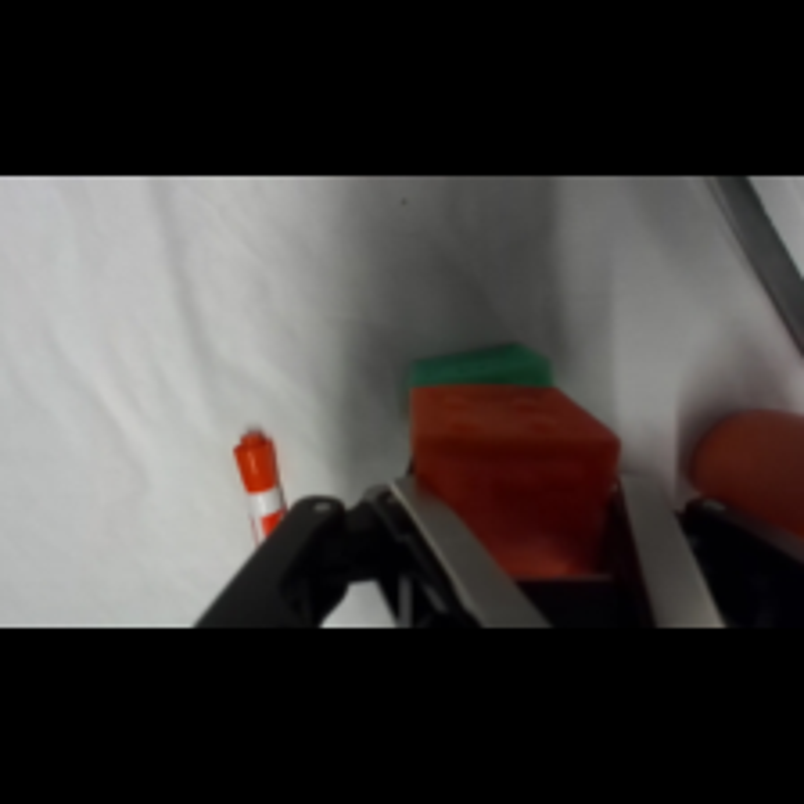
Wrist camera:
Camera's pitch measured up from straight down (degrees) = 13
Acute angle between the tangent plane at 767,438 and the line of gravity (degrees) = 6
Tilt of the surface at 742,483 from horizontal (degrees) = 83
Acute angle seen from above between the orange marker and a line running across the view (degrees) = 81
